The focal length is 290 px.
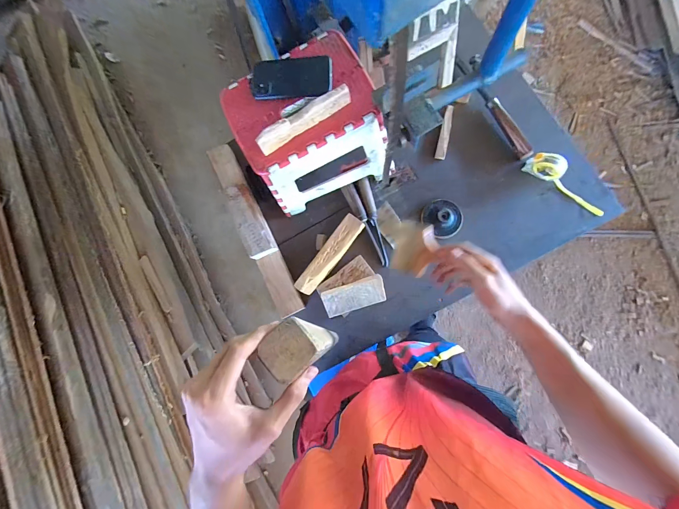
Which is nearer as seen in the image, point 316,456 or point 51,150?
point 316,456

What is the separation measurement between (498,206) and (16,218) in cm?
160.0

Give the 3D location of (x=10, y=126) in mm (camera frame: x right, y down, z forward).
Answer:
(-1286, -501, 1121)

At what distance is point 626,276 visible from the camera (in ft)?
4.152

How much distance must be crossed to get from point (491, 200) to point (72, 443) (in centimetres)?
147.1

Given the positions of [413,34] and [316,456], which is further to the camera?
[413,34]

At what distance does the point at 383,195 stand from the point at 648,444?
56.9cm

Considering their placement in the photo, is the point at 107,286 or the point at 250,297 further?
the point at 250,297

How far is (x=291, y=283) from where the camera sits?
67.3cm

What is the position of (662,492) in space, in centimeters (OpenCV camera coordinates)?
(30.6, 22.6, 27.2)

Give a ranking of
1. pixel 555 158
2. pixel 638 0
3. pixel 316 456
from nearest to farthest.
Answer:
pixel 316 456 < pixel 555 158 < pixel 638 0

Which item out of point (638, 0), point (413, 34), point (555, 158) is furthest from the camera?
point (638, 0)

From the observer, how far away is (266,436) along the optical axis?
0.248 meters

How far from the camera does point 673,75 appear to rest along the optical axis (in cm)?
130.8

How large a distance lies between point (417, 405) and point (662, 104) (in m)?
1.940

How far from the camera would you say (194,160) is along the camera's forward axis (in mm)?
1645

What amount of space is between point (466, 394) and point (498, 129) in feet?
1.994

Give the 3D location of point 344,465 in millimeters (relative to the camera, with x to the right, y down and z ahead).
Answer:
(5, 217, 294)

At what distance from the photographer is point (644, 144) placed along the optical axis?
4.433 ft

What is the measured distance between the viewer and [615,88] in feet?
4.584

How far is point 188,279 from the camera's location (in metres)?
1.348

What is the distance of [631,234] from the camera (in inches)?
50.82

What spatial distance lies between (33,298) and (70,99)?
3.157 ft
